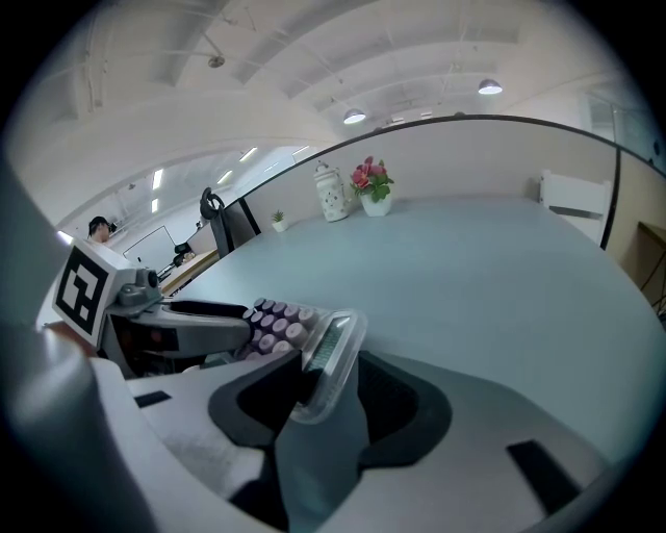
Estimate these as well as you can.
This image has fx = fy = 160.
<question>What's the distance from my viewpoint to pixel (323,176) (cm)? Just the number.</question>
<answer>43.2</answer>
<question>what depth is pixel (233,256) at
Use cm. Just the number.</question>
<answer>60.3</answer>
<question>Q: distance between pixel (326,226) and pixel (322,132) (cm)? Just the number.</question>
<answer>512.7</answer>
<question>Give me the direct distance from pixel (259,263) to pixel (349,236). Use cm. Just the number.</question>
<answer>24.8</answer>
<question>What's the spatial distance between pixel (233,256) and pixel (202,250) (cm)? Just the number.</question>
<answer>136.4</answer>
